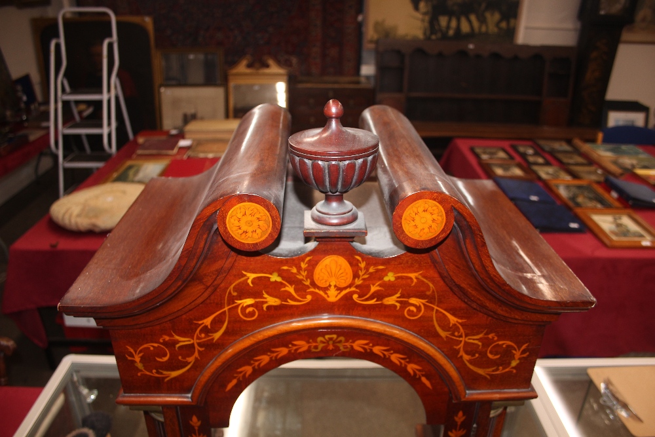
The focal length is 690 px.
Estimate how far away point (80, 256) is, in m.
2.623
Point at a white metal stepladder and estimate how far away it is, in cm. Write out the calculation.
Position in the image: (85, 95)
Edge pixels: (63, 194), (89, 7)
Apparent size = √((89 − 63)² + (194 − 7)²) = 189 px
Actual size ≈ 114.8 cm
Distance = focal length × actual size ÷ apparent size = 690 × 114.8 ÷ 189 = 419.1 cm
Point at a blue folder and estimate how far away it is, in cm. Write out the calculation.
Position in the image: (549, 217)
Edge pixels: (514, 204), (584, 228)
Apparent size = √((584 − 514)² + (228 − 204)²) = 74 px
Actual size ≈ 29.9 cm
Distance = focal length × actual size ÷ apparent size = 690 × 29.9 ÷ 74 = 278.8 cm
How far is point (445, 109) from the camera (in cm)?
505.0
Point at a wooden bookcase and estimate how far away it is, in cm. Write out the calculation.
Position in the image: (476, 80)
Edge pixels: (376, 73), (570, 86)
Apparent size = √((570 − 376)² + (86 − 73)²) = 194 px
Actual size ≈ 138.9 cm
Distance = focal length × actual size ÷ apparent size = 690 × 138.9 ÷ 194 = 494.0 cm
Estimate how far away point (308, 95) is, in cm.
475.4
